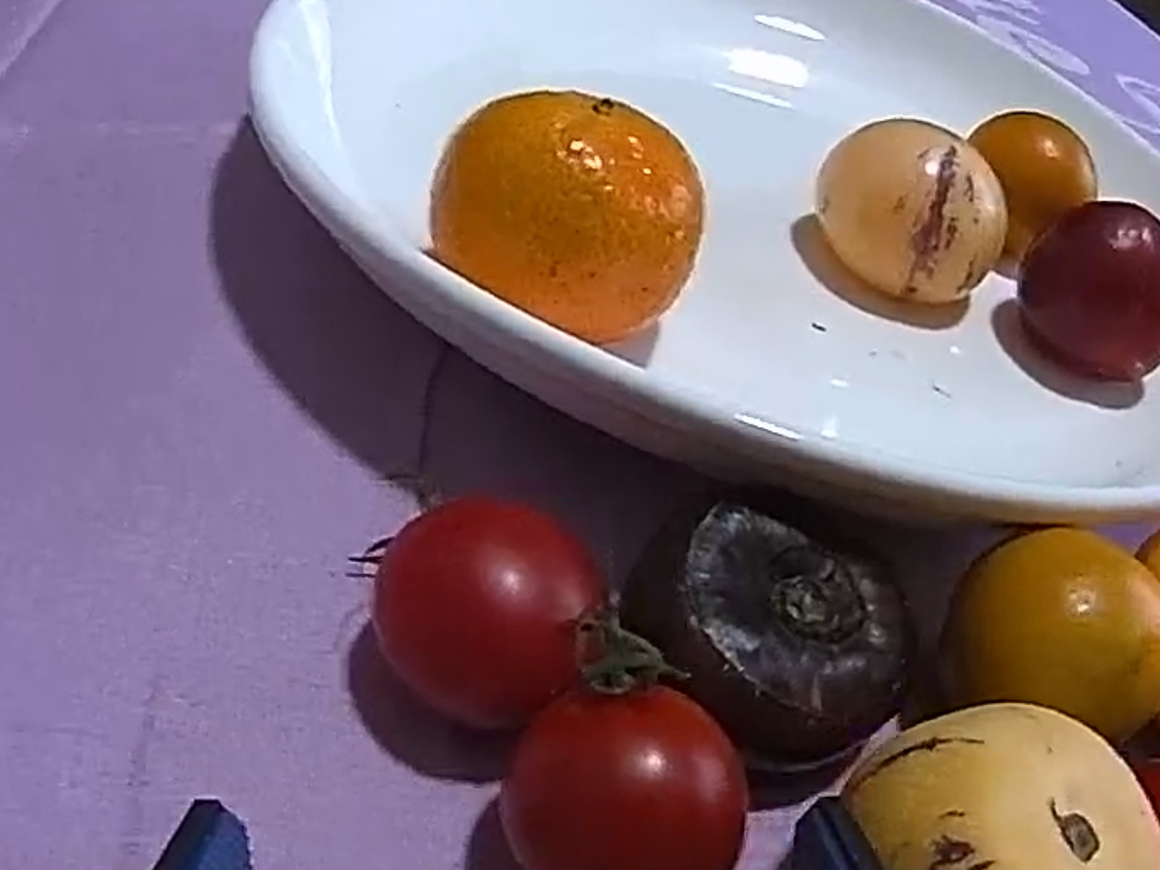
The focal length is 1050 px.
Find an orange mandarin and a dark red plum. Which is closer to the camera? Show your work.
Orange mandarin: at (566, 211), depth: about 15.9 cm
Dark red plum: at (1106, 288), depth: about 19.5 cm
Depths: 15.9 < 19.5
Closer to the camera: orange mandarin
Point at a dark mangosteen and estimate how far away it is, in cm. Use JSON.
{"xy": [774, 629], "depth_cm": 13.8}
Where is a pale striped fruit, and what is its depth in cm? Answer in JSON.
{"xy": [910, 211], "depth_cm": 20.0}
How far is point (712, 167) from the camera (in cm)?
25.0
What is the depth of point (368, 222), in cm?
15.6
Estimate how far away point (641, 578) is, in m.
0.14
